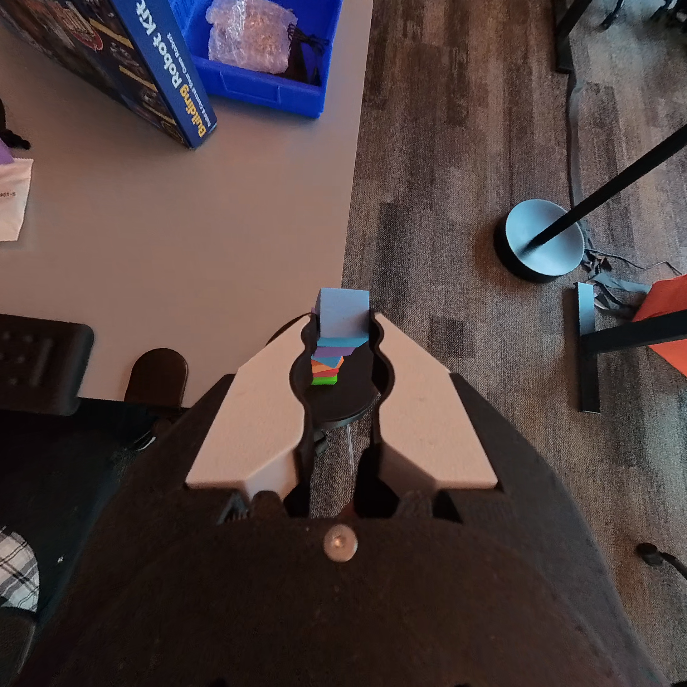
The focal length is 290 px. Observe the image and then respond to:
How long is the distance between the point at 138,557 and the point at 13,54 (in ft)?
2.33

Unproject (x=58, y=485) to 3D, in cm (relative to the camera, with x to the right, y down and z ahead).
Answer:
(-42.3, 21.1, 42.8)

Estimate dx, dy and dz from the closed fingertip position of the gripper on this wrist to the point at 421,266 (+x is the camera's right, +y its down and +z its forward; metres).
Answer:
(0.334, -0.314, 1.081)

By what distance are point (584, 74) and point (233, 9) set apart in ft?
7.20

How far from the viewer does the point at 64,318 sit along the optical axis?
0.34 meters

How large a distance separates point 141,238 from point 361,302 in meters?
0.37

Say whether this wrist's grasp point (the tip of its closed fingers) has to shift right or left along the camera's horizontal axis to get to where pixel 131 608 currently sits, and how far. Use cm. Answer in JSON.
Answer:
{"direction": "left", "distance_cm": 3.1}

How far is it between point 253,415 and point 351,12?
73.6 cm

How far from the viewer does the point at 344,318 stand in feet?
0.47

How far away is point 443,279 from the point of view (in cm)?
123.4

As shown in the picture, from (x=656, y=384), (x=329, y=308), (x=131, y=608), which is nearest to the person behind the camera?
(x=131, y=608)

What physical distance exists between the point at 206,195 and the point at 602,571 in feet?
1.58

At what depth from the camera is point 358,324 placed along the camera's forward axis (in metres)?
0.14

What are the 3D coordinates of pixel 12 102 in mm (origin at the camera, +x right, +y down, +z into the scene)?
(-446, -325, 388)

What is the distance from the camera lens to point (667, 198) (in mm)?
1480

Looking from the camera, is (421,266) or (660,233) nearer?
(421,266)

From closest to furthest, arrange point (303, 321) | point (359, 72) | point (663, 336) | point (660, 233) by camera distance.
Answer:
point (303, 321), point (359, 72), point (663, 336), point (660, 233)

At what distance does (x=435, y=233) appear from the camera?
127.6 cm

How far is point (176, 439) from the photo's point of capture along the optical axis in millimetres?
71

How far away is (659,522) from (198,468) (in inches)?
69.21

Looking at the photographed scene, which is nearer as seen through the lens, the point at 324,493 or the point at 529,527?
the point at 529,527

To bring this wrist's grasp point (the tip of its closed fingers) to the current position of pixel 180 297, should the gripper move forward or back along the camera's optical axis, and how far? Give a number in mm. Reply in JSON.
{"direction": "forward", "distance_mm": 210}

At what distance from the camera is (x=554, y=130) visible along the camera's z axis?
149.0 cm

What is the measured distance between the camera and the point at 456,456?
68 mm

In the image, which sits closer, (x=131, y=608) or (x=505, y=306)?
(x=131, y=608)

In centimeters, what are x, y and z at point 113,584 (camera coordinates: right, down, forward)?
(-3.8, 4.0, 4.7)

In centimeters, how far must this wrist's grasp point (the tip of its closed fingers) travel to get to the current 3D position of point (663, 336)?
129.9
